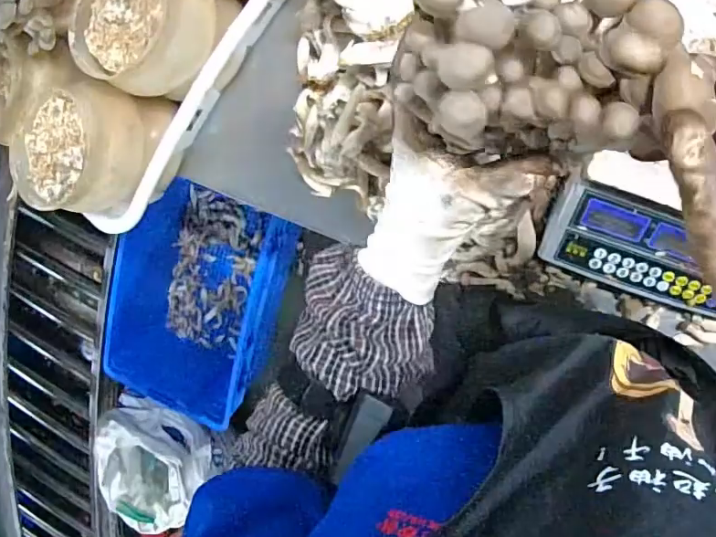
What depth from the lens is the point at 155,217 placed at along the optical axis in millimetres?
1400

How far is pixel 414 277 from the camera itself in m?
0.38

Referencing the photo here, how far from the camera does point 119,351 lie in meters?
1.41

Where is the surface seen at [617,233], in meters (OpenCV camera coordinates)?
(0.251, -0.036, 0.504)

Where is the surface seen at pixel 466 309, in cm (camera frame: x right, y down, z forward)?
(11.1, 4.3, 56.4)

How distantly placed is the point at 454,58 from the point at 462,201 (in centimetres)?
10.4

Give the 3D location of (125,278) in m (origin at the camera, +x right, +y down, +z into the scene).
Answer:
(-0.611, 0.022, 1.361)

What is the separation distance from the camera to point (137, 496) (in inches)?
51.28

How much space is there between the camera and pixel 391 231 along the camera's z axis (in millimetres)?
360

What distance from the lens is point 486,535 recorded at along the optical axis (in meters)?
0.23

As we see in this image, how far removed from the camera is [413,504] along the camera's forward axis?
10.31 inches

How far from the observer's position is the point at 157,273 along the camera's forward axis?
154.5cm

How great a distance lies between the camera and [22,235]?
149.6 cm
